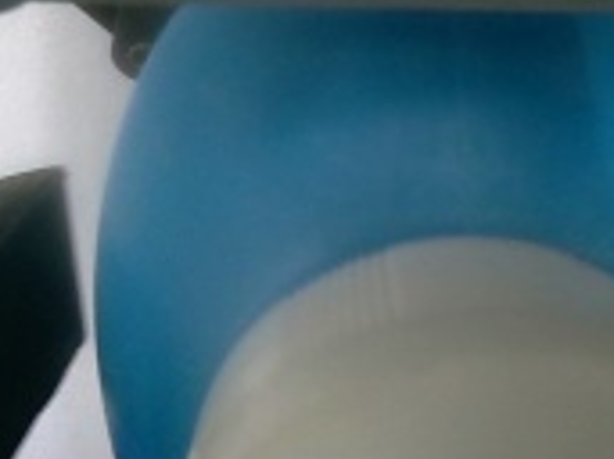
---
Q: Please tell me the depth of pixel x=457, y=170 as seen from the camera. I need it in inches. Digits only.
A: 3.4
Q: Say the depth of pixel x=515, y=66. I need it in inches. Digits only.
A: 3.5
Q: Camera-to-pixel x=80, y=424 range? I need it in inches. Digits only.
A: 11.9
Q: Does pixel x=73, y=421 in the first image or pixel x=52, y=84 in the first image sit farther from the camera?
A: pixel x=73, y=421 in the first image
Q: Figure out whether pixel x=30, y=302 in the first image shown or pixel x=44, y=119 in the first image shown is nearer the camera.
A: pixel x=30, y=302 in the first image shown
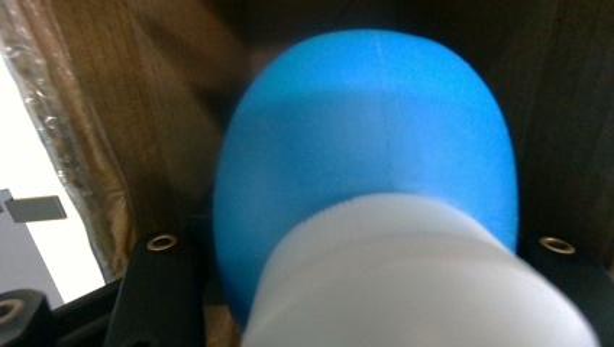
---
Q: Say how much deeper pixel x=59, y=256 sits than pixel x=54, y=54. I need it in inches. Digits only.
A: 9.3
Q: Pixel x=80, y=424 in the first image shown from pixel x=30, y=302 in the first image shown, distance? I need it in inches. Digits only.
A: 9.1
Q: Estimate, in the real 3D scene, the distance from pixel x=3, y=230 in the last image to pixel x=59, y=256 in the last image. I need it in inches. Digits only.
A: 1.9
